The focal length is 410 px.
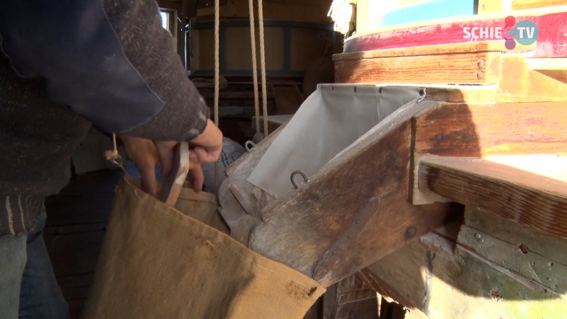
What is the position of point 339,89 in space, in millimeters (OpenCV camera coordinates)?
(197, -244, 1418)

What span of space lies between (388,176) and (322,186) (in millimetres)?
157

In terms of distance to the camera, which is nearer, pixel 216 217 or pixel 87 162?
pixel 216 217

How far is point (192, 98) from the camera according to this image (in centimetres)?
78

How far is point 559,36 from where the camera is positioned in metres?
1.10

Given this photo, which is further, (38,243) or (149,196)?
(38,243)

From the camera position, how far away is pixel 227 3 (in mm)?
5680

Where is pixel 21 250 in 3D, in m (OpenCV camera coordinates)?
(-0.60, 0.21, 0.93)

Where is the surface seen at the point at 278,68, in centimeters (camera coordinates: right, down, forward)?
(-7, -128, 570)

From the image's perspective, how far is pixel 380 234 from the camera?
95 cm

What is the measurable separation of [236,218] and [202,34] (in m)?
5.24

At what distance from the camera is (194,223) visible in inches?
37.1

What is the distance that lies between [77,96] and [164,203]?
45 centimetres

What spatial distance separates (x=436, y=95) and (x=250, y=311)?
64 centimetres

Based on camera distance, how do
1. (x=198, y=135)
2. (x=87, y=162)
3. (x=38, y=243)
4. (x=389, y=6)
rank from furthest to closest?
(x=87, y=162), (x=389, y=6), (x=38, y=243), (x=198, y=135)

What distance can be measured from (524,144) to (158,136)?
854mm

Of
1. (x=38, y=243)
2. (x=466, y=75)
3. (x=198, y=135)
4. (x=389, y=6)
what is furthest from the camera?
(x=389, y=6)

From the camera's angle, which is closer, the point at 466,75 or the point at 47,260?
the point at 466,75

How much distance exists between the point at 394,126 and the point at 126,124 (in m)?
0.55

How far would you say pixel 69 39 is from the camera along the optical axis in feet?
1.90

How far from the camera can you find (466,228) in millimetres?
982

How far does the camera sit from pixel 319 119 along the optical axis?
4.88 feet

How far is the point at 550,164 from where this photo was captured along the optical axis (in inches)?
36.2
